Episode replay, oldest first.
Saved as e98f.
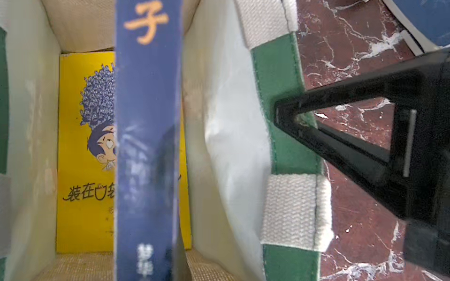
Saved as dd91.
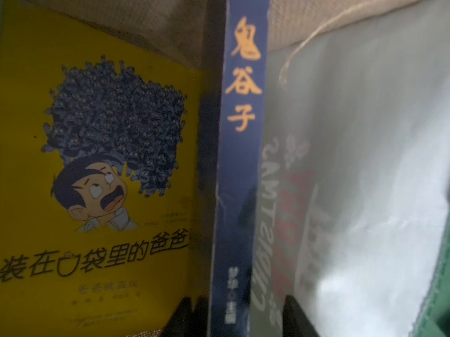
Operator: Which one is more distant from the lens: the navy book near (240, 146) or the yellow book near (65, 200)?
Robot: Of the navy book near (240, 146) and the yellow book near (65, 200), the more distant from the viewpoint is the yellow book.
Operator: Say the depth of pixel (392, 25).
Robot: Seen from the camera, pixel (392, 25) lies at a depth of 0.090 m.
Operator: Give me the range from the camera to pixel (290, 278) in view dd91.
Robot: Measured from the camera, pixel (290, 278) in view dd91 is 0.126 m away.
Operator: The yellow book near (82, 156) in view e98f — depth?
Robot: The camera's distance to the yellow book near (82, 156) in view e98f comes out to 0.327 m.
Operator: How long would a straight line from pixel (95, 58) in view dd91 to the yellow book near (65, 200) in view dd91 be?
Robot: Measured point to point, pixel (95, 58) in view dd91 and the yellow book near (65, 200) in view dd91 are 0.093 m apart.
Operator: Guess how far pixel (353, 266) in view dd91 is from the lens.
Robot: From where the picture was taken, pixel (353, 266) in view dd91 is about 0.100 m away.
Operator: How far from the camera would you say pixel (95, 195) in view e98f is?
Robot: The distance from the camera to pixel (95, 195) in view e98f is 0.325 m.
